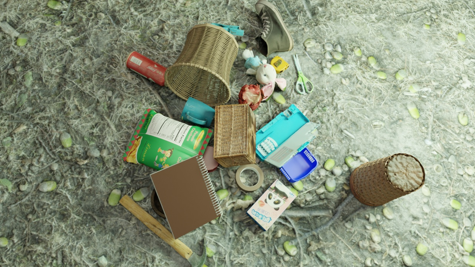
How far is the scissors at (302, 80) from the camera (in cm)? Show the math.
Edges: (292, 55), (311, 92)
Real span parallel to the image plane ≈ 15.7 cm
Apparent span = sqrt((311 - 292)^2 + (92 - 55)^2) = 42 px
Focal length ≈ 340 px
Distance from the camera = focal length * real span / apparent span = 340 * 15.7 / 42 = 127.1 cm
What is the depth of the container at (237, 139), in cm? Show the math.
Edges: (234, 104), (234, 166)
Real span parallel to the image plane ≈ 20.4 cm
Apparent span = 166 - 104 = 62 px
Distance from the camera = focal length * real span / apparent span = 340 * 20.4 / 62 = 111.9 cm
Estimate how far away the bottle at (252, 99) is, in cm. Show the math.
Edges: (257, 83), (247, 104)
Real span parallel to the image plane ≈ 7.8 cm
Apparent span = sqrt((257 - 247)^2 + (104 - 83)^2) = 23 px
Distance from the camera = focal length * real span / apparent span = 340 * 7.8 / 23 = 115.3 cm
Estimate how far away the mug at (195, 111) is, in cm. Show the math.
Edges: (183, 107), (213, 119)
Real span parallel to the image plane ≈ 10.7 cm
Apparent span = sqrt((213 - 183)^2 + (119 - 107)^2) = 32 px
Distance from the camera = focal length * real span / apparent span = 340 * 10.7 / 32 = 113.7 cm
